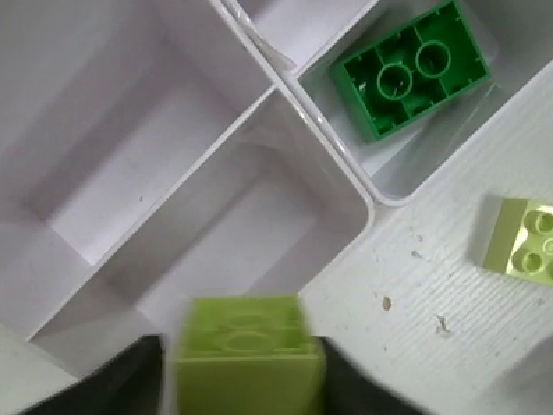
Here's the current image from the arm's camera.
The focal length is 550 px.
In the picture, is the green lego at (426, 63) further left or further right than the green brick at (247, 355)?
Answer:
right
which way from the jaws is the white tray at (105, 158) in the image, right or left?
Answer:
left
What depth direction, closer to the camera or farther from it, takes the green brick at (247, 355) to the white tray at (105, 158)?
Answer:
farther
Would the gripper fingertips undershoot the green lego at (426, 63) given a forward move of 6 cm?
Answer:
yes
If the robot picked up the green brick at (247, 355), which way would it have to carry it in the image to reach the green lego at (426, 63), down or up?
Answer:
up
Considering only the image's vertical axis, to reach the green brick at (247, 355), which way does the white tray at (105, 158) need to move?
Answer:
down
